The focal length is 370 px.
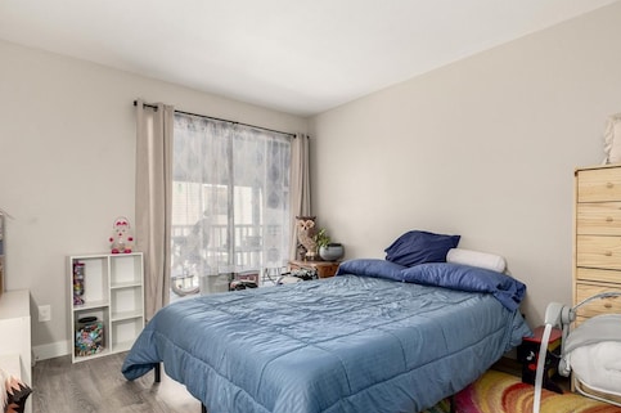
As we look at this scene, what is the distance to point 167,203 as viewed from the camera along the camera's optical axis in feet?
12.5

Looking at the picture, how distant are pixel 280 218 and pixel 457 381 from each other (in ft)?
10.4

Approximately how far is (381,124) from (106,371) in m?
3.53

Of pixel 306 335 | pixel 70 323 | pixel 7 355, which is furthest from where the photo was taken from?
pixel 70 323

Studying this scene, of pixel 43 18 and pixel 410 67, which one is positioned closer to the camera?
pixel 43 18

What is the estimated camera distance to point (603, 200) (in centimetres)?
221

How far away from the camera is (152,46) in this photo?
323 cm

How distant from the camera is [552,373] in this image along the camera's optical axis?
8.19ft

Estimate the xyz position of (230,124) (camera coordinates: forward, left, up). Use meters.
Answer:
(4.33, 0.90, 0.93)

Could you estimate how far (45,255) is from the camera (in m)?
3.28

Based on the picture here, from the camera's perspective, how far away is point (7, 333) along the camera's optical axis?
7.20 ft

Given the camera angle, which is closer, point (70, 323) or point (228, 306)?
point (228, 306)

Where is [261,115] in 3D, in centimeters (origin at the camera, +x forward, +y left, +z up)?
(470, 60, 112)

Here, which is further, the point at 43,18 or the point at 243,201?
the point at 243,201

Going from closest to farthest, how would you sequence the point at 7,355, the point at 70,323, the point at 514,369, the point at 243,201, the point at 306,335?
the point at 306,335 < the point at 7,355 < the point at 514,369 < the point at 70,323 < the point at 243,201

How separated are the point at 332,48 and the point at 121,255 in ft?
8.71

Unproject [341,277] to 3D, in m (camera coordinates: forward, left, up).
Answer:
(3.49, -0.30, -0.69)

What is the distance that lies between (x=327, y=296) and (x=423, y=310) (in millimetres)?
746

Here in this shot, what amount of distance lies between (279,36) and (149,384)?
280 centimetres

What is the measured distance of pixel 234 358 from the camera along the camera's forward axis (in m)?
1.64

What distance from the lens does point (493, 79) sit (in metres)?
3.20

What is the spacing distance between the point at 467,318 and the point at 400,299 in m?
0.50

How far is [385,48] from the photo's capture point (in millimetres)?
3198
